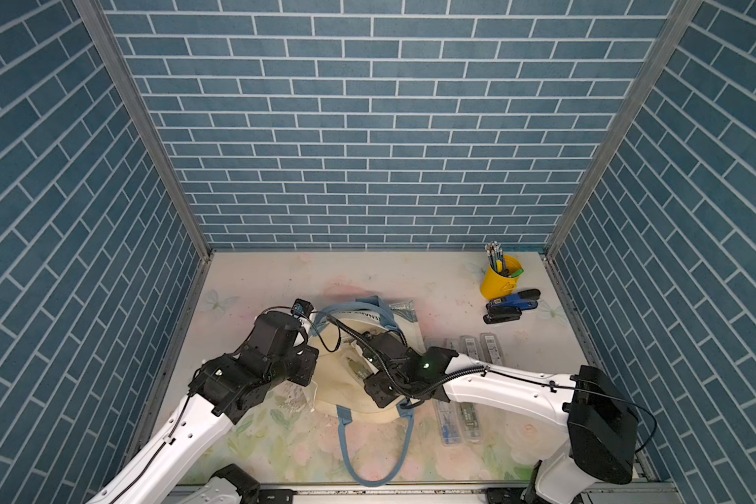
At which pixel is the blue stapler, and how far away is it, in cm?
(527, 299), 107.2 cm
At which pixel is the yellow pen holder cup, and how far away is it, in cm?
(494, 286), 104.6 cm
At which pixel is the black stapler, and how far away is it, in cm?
(495, 314), 104.8 cm
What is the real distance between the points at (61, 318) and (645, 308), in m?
1.238
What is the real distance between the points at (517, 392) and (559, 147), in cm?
79.1
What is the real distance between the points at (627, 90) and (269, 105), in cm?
87.8
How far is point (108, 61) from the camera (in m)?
0.801
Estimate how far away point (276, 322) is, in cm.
53.9
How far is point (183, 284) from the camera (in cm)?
115.3
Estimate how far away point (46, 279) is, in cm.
64.3
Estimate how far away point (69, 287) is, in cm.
70.4
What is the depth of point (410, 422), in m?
0.810
